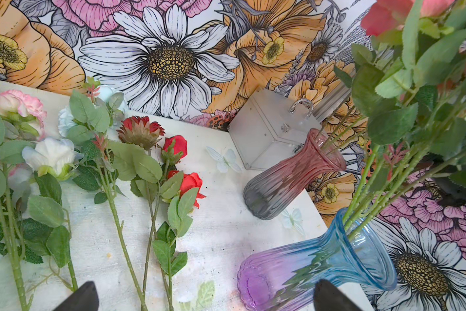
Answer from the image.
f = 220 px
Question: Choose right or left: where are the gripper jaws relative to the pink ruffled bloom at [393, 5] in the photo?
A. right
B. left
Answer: B.

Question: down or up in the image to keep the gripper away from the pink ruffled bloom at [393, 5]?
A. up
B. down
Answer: B.

